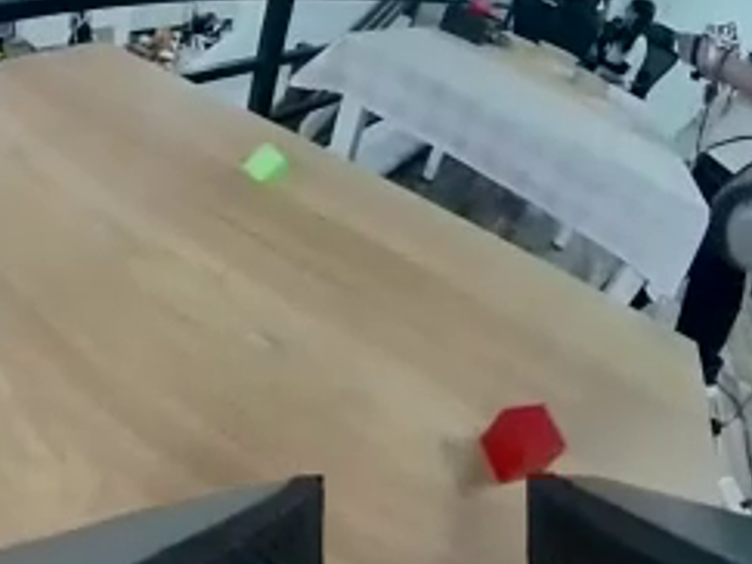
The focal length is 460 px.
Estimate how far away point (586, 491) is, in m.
0.081
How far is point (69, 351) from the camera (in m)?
0.205
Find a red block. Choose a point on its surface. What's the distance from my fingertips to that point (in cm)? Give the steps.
Where the fingertips would meet: pixel (457, 461), depth ≈ 11.0 cm
Red block: pixel (524, 441), depth ≈ 23.0 cm
Ahead = object depth - fingertip depth = 23.0 - 11.0 = 12.0 cm
Right of the fingertips ≈ 4.4 cm
Down from the fingertips ≈ 4.9 cm
Total distance = √(ahead² + right² + down²) = √(12.0² + 4.4² + 4.9²) = 13.7 cm
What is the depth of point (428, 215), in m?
0.439
